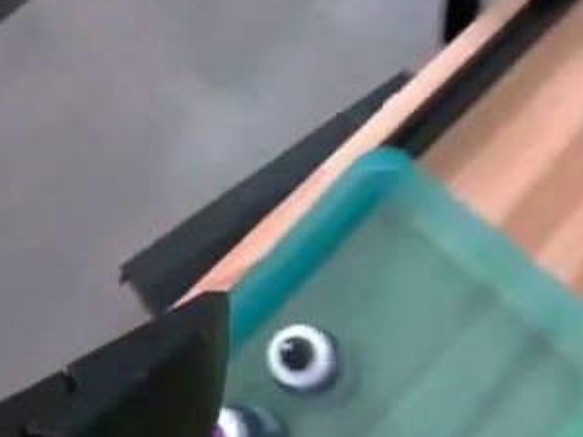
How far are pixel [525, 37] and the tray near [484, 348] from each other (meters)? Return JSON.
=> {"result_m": 0.213}
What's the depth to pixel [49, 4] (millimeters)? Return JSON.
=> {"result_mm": 1521}
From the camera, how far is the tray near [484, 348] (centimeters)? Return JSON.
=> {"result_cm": 36.0}
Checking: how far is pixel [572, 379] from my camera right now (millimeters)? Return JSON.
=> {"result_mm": 344}
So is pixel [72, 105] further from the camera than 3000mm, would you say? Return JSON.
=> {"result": false}
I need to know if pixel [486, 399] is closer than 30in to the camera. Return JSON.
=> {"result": true}
